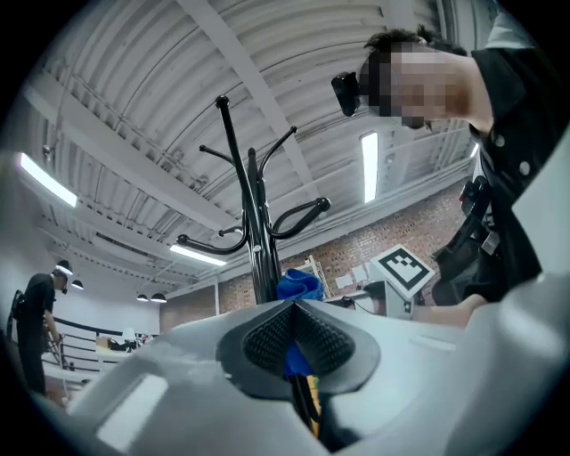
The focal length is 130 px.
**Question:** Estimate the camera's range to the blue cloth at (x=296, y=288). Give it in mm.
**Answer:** 166 millimeters.

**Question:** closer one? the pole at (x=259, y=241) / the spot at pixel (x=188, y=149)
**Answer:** The pole at (x=259, y=241).

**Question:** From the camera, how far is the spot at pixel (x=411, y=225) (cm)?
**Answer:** 223.8 centimeters.

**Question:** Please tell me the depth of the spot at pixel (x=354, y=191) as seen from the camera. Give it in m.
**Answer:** 2.520 meters.

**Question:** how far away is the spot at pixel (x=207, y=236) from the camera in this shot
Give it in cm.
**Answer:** 269.0 centimeters.

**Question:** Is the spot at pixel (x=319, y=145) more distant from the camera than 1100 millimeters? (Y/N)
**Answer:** Y.

